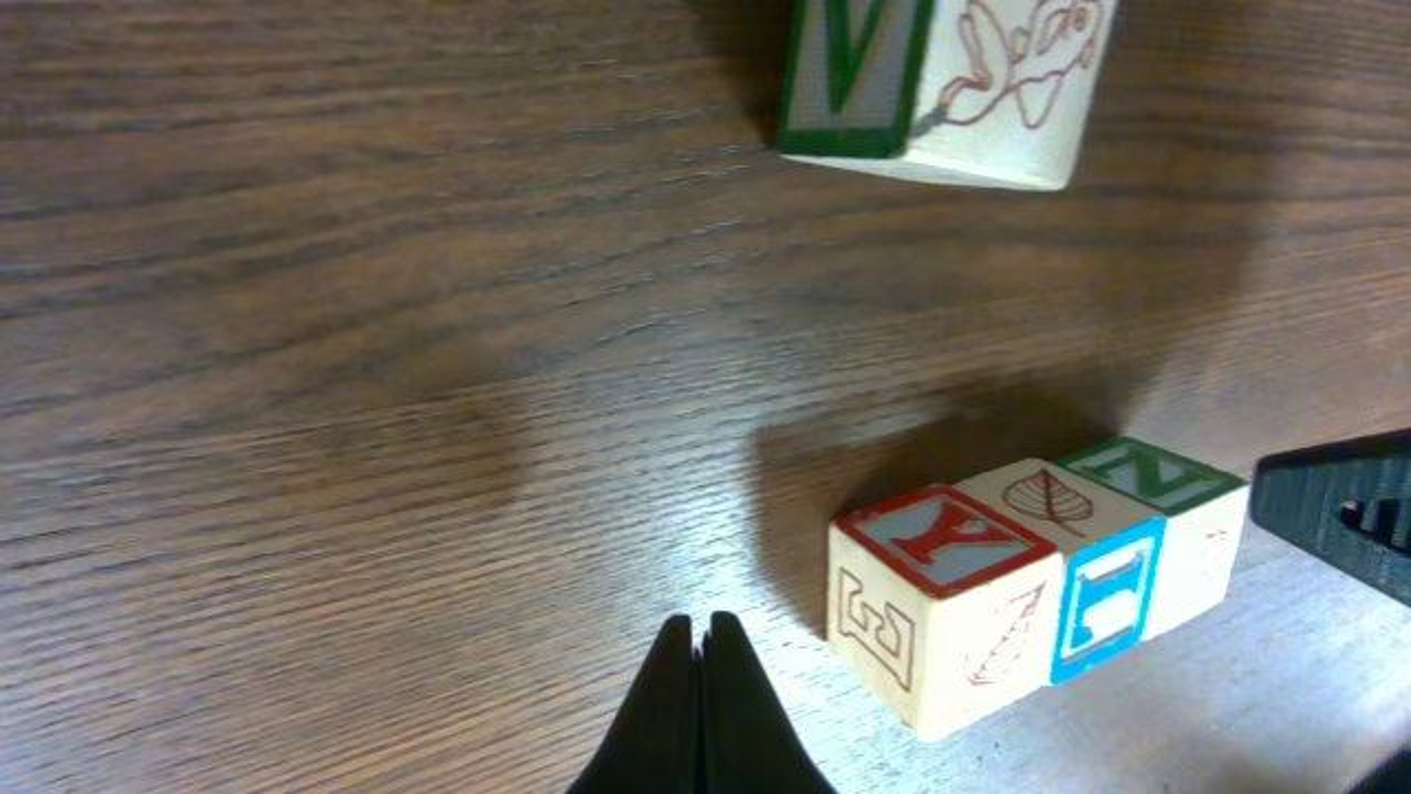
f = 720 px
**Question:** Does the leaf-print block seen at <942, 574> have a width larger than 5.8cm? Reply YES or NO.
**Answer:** NO

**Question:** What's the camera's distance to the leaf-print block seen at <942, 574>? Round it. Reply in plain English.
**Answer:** From the viewpoint of this photo, the leaf-print block seen at <942, 574> is 12cm away.

